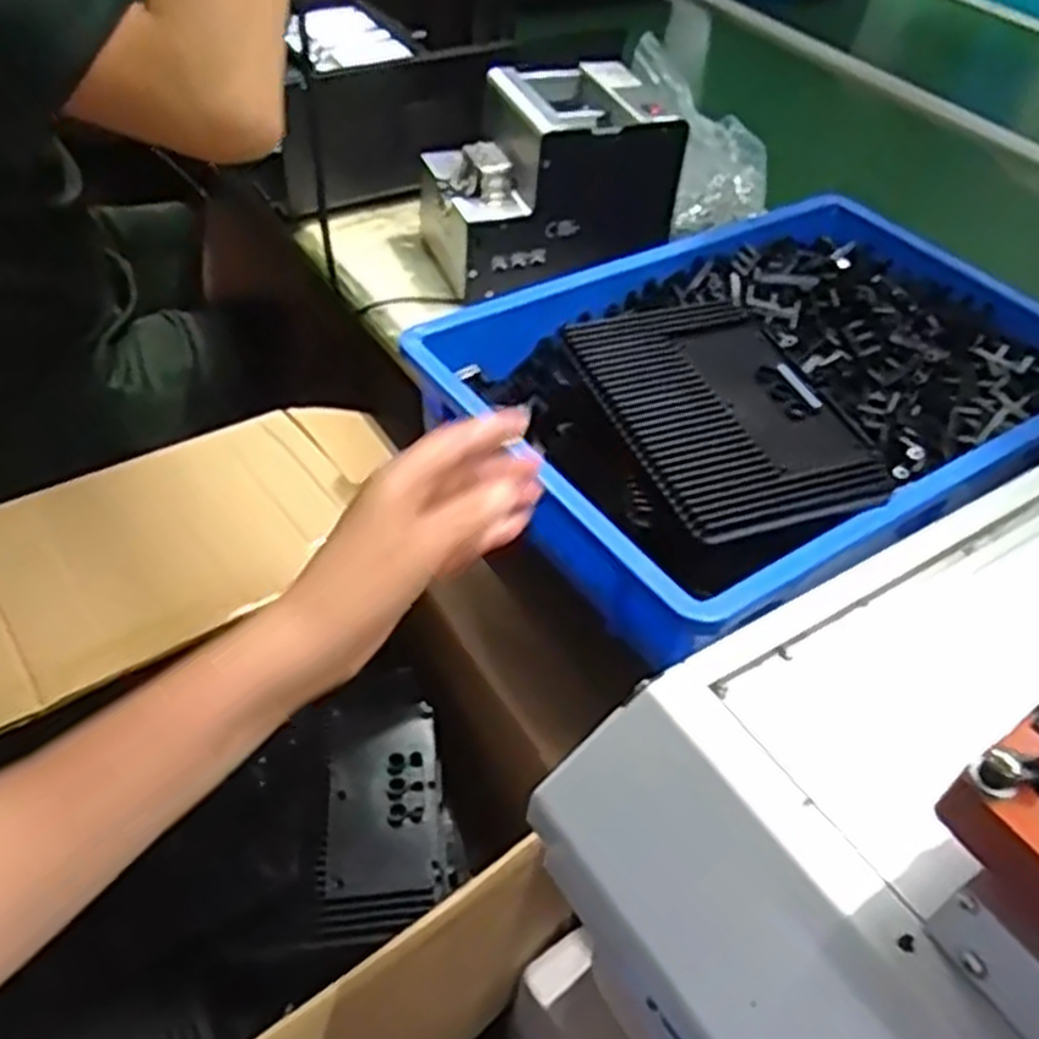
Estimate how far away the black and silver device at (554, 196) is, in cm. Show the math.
Opposite edges: (422, 179), (679, 179)
True size ≈ 21.7 cm
Apparent size = 679 - 422 = 257 px
Focal length ≈ 940 px
Distance = focal length * true size / apparent size = 940 * 21.7 / 257 = 79.4 cm
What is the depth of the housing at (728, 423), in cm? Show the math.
Opposite edges: (563, 331), (892, 488)
True size ≈ 21.6 cm
Apparent size = sqrt((892 - 563)^2 + (488 - 331)^2) = 365 px
Distance = focal length * true size / apparent size = 940 * 21.6 / 365 = 55.6 cm
